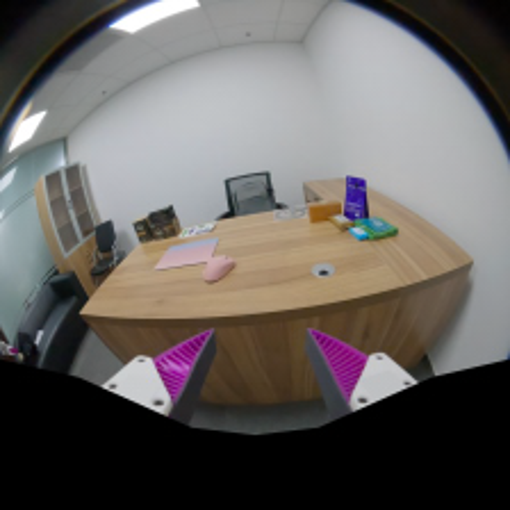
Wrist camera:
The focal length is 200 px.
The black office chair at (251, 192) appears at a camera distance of 1.635 metres.
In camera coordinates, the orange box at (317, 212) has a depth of 0.830 metres.
